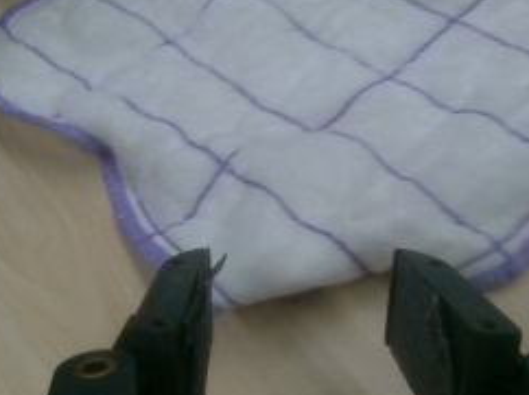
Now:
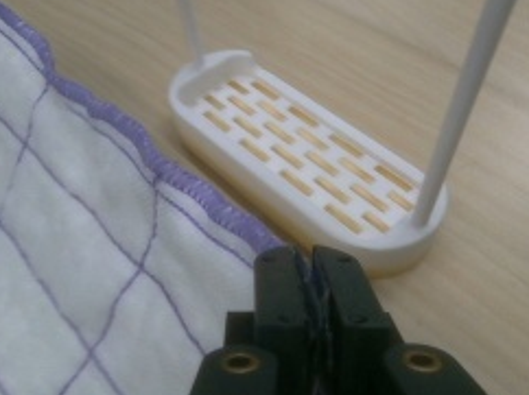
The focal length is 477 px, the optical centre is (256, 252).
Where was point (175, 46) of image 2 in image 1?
out of view
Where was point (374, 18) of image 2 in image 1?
out of view
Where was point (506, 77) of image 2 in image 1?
out of view
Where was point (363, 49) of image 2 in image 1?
out of view
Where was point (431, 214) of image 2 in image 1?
out of view
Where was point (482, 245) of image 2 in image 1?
out of view
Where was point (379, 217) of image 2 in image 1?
out of view
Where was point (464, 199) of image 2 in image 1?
out of view
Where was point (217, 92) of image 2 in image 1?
out of view
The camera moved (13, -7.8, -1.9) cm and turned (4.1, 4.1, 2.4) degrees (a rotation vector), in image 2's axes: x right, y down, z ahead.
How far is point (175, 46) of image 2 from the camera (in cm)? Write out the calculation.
Same point in image 1: out of view, so can't triangulate
Depth ≈ 32.5 cm
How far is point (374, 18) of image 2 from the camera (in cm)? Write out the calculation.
Same point in image 1: out of view, so can't triangulate
Depth ≈ 32.8 cm
